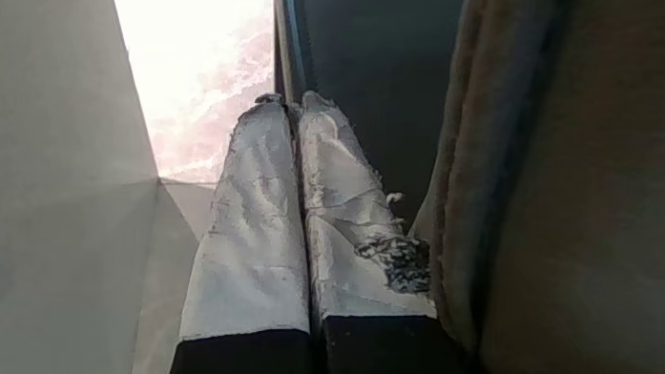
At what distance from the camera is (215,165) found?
1.038 meters

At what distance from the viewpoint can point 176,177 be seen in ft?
3.346

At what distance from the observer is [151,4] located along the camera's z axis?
1.327m

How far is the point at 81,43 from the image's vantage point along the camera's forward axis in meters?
0.645

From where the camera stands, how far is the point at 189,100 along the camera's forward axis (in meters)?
1.136

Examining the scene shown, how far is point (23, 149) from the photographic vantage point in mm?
489

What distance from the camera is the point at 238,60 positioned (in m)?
1.210

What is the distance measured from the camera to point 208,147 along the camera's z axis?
106.3 cm

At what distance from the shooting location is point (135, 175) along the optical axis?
2.876ft
